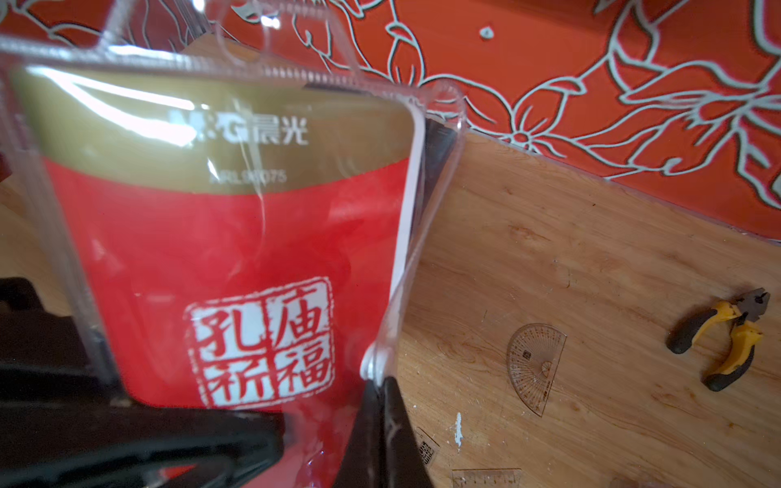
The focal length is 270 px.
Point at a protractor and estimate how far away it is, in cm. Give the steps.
Location: (535, 348)
Edges: (520, 397), (542, 323)
Apparent size = sqrt((542 - 520)**2 + (397 - 323)**2) = 77 px
Real size ~ 8.9 cm
Depth = focal length * real size / apparent size = 270 * 8.9 / 77 = 31.2 cm
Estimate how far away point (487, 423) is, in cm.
29.7
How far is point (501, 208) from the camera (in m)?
0.425
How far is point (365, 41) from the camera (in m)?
0.488
